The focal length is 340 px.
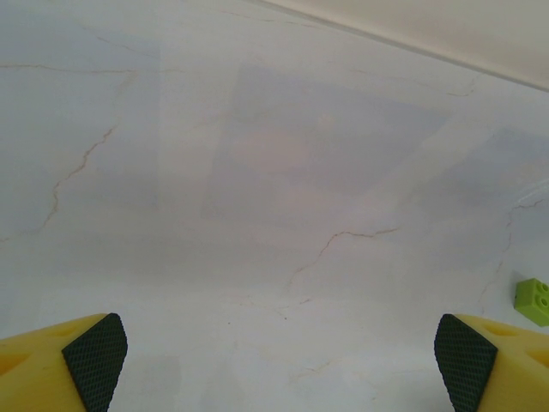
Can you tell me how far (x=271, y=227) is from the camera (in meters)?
0.283

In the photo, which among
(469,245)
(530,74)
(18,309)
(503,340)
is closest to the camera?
(503,340)

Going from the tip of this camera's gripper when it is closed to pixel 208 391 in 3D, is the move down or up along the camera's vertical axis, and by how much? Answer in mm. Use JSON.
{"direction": "down", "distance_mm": 85}

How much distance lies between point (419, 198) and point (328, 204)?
109 millimetres

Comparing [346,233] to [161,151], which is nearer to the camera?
[161,151]

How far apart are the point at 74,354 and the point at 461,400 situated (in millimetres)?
92

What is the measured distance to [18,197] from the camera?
0.233m

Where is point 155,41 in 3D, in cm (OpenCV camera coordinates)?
(-11.9, -16.3, 33.4)

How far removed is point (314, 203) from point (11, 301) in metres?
0.230

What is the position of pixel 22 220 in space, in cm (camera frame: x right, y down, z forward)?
(-17.2, 1.0, 22.8)

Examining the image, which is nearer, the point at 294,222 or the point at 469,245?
the point at 294,222

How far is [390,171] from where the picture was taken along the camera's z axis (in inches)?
13.89

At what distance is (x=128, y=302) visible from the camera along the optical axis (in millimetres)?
225

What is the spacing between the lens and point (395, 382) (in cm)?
25.7

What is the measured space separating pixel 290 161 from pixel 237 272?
0.119 meters

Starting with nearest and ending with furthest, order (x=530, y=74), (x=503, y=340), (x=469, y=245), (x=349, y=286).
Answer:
(x=503, y=340) → (x=349, y=286) → (x=469, y=245) → (x=530, y=74)

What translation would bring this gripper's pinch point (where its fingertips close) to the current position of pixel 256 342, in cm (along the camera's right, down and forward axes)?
(-1.4, 6.3, 14.5)

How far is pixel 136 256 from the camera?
0.240m

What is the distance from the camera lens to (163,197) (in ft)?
0.869

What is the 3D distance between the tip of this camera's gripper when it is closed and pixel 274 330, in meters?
0.163

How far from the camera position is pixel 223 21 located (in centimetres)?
37.7

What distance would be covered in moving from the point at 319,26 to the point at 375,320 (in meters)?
0.359

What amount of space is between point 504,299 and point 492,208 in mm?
106

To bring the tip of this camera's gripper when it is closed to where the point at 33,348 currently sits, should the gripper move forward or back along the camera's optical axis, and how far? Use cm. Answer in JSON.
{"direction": "back", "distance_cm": 2.3}

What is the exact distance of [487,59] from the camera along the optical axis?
0.528 metres

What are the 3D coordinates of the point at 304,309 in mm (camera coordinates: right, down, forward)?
(23, 80, 260)

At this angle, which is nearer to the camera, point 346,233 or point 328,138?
point 346,233
